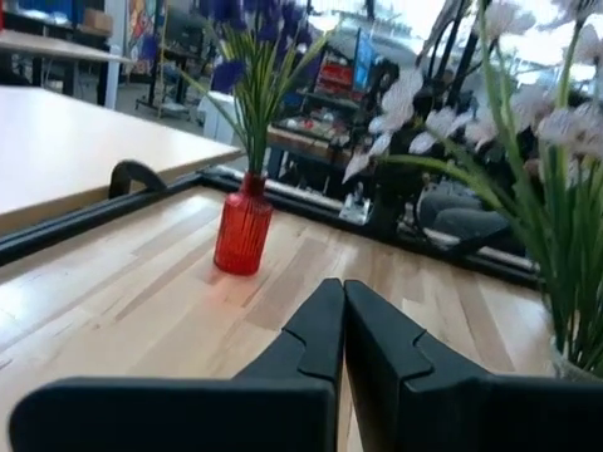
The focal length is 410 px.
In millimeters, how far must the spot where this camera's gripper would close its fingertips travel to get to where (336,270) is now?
489

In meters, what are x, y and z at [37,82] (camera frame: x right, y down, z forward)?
(-2.141, -1.165, 3.318)

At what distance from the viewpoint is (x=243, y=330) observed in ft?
1.334

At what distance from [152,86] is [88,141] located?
15.475 ft

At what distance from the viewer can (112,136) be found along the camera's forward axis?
3.264ft

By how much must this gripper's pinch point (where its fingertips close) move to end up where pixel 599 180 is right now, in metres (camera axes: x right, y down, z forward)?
(0.132, -0.042, 0.082)

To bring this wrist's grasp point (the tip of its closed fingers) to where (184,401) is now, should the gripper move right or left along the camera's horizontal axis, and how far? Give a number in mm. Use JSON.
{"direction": "left", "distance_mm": 22}

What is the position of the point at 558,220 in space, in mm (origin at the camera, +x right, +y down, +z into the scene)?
(134, -3, 208)

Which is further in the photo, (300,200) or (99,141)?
(99,141)

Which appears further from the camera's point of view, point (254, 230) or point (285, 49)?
point (254, 230)

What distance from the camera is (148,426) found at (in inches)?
1.37

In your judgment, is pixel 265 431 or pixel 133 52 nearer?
pixel 265 431

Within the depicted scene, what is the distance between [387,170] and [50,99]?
106.9 centimetres

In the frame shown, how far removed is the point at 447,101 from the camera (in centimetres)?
61.9

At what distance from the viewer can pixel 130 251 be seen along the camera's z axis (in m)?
0.499

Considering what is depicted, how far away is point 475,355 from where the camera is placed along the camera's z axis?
46.7 centimetres

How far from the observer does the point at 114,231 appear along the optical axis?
0.534 m

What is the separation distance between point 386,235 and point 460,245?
0.139m

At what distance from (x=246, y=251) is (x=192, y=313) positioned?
115 mm

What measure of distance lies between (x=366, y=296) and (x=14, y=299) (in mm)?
390

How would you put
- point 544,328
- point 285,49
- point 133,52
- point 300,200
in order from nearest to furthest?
point 285,49 → point 544,328 → point 300,200 → point 133,52

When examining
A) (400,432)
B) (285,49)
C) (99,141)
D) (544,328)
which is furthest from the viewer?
(99,141)

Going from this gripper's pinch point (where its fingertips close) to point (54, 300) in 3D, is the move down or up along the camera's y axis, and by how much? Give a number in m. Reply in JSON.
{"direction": "down", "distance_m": 0.049}

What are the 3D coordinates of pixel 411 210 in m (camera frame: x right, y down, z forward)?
(0.203, -0.029, 0.747)

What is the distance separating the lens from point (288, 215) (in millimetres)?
774

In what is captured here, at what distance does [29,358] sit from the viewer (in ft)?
1.016

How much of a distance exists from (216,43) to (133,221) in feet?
0.936
